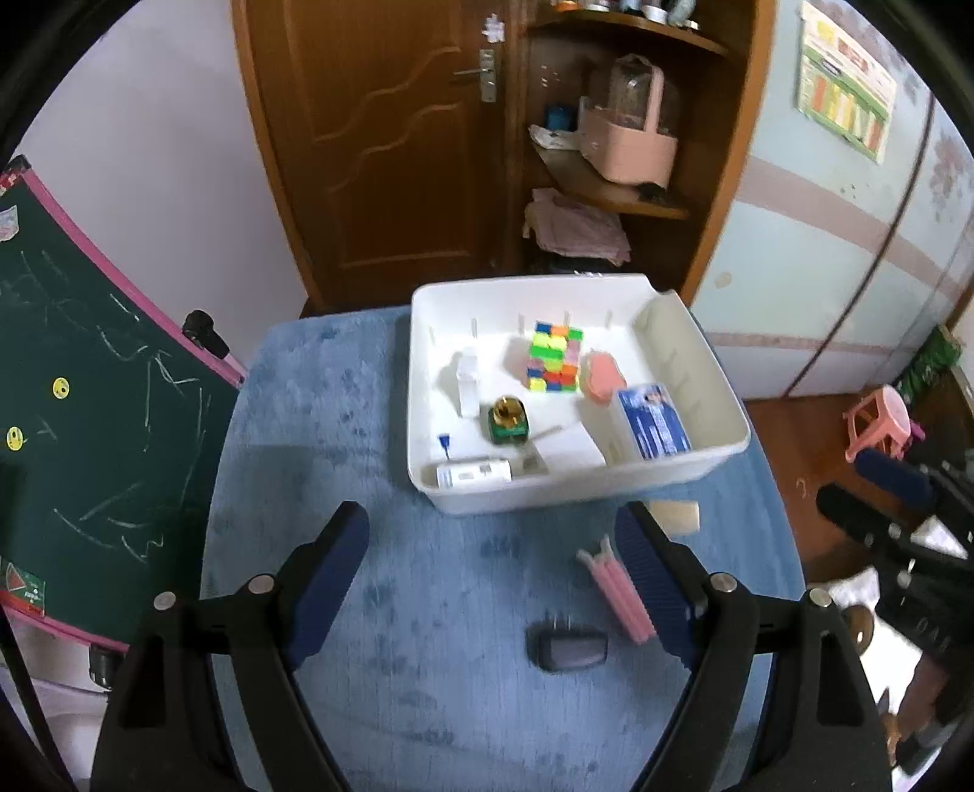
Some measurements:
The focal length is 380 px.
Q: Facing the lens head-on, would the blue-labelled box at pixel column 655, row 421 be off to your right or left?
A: Left
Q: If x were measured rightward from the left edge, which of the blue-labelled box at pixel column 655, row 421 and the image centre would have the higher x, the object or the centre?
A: The object
